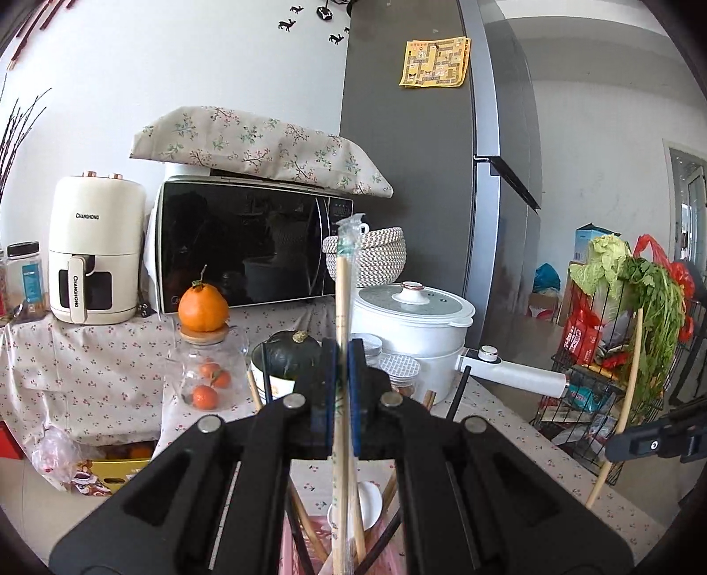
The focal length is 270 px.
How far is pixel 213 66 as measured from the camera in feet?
1.86

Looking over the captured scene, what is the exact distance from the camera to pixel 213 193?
0.43 metres

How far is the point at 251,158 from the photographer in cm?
44.2

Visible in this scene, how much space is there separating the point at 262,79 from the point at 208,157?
0.59 m

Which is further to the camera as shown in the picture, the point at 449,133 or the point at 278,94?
the point at 278,94

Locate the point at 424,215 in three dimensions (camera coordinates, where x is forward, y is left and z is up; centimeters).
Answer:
(71.7, -19.6, 19.8)

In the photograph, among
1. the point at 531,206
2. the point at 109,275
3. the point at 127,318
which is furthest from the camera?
the point at 531,206

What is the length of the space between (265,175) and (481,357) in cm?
51.7

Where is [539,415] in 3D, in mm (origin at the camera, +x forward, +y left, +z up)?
(460, -424, -291)

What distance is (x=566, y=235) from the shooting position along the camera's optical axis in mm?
2098

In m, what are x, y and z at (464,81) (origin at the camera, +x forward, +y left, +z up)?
(0.546, -0.314, 0.562)

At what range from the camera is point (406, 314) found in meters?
0.39

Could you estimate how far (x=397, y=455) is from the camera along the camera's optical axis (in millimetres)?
66

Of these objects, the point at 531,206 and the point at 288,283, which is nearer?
the point at 288,283

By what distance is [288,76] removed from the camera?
0.75m

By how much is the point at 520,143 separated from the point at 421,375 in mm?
811

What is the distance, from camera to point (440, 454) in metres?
0.06

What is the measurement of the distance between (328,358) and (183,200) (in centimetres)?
44.5

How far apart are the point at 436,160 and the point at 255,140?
476mm

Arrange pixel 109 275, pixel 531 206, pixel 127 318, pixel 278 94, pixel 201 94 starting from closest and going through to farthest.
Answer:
pixel 109 275, pixel 127 318, pixel 201 94, pixel 278 94, pixel 531 206

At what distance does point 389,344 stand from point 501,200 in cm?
46.3

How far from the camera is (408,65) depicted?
2.113ft

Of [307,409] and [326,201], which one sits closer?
[307,409]
